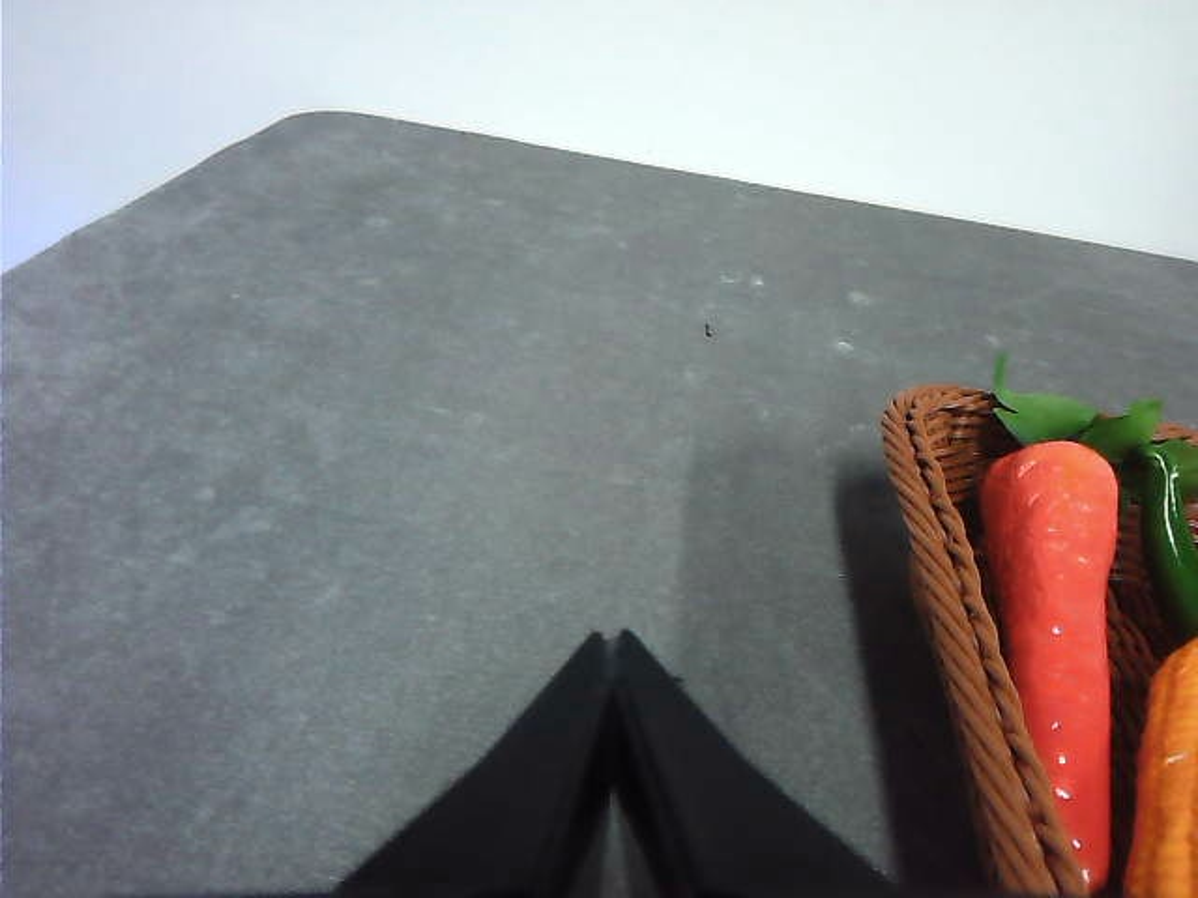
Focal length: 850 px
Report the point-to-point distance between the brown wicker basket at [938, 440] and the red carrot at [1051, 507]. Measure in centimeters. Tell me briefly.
About 5.3 centimeters.
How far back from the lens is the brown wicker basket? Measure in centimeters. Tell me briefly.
31.2 centimeters from the camera.
